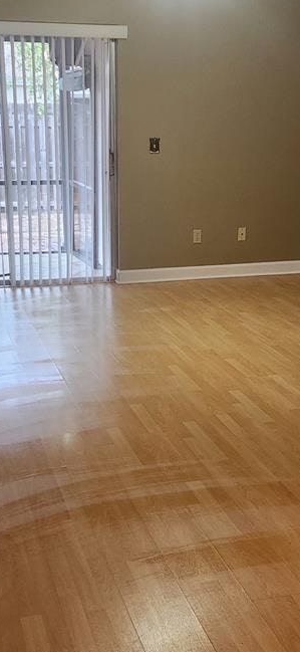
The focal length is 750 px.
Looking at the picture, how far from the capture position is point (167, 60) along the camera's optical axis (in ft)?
20.8

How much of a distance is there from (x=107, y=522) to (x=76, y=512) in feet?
0.44

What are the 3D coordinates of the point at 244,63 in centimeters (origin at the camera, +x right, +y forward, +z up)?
(80, 655, 221)

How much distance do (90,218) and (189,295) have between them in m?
1.13

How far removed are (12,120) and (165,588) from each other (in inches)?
184

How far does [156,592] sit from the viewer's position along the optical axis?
2228mm

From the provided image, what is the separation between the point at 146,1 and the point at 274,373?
11.5ft

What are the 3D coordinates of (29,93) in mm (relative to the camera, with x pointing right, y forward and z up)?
(-955, 6060, 1823)

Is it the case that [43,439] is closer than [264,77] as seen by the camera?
Yes

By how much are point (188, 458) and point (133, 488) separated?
1.18ft

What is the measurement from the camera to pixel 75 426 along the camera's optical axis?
3.45m

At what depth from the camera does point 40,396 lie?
3.82 metres

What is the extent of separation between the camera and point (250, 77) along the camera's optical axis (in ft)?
21.6

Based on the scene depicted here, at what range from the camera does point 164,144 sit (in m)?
6.48

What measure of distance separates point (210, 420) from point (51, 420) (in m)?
0.76

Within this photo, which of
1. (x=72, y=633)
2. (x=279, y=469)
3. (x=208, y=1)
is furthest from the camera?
(x=208, y=1)

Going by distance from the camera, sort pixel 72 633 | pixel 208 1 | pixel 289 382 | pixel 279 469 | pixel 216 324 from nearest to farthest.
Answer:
pixel 72 633 < pixel 279 469 < pixel 289 382 < pixel 216 324 < pixel 208 1

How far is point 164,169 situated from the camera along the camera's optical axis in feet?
21.4

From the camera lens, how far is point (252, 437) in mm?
3401

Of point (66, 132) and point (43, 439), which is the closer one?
point (43, 439)

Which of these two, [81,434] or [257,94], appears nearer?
[81,434]

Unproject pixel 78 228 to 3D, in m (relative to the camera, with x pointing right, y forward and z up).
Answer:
(-0.61, 6.50, 0.83)

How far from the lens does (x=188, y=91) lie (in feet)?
21.2
